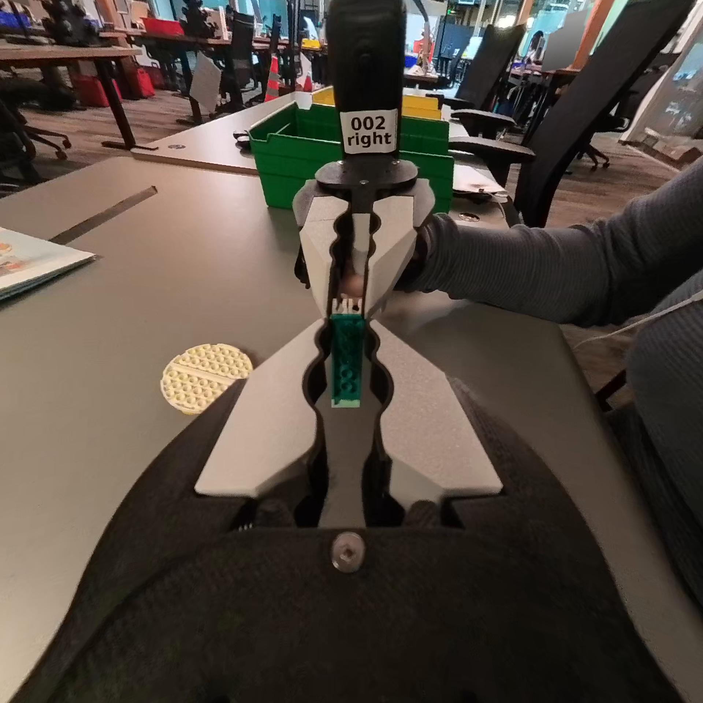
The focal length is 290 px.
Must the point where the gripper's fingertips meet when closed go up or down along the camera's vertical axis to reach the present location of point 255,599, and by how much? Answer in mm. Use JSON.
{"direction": "down", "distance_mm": 53}

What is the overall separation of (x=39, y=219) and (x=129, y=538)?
54.4 cm

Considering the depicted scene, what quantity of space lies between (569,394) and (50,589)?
14.15 inches

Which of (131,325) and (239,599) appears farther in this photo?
(131,325)

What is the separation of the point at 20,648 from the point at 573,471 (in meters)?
0.31

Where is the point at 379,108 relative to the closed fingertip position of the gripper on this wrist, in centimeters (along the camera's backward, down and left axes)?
(-4.5, -14.7, -1.9)

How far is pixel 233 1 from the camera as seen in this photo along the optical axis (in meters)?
4.74

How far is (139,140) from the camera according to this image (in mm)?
3036

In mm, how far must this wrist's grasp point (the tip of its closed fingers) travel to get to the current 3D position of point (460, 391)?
75

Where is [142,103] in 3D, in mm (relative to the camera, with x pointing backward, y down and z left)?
(-4311, -3621, 3053)

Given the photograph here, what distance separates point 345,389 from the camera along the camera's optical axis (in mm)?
144

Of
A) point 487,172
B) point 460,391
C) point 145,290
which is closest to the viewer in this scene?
point 460,391

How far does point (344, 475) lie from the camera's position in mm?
192

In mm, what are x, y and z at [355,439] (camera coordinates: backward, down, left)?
(-210, 63, -3)

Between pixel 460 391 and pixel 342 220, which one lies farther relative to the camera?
pixel 342 220

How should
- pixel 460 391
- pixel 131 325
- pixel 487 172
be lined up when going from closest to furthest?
pixel 460 391, pixel 131 325, pixel 487 172

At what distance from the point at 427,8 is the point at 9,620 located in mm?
5862

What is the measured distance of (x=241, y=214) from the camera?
45.0cm

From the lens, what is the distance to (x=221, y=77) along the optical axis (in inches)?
137.04

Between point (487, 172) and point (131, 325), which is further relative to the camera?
point (487, 172)

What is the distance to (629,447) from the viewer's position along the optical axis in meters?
0.22

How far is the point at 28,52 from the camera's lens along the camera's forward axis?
5.650 ft

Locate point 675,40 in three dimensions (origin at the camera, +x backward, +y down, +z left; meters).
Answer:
(-3.797, -4.009, -4.174)

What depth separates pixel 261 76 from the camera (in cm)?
407.4

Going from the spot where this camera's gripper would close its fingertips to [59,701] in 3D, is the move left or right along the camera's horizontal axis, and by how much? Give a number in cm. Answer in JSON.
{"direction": "left", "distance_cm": 3.8}

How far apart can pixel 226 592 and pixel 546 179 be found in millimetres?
1127

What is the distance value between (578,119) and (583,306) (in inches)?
35.90
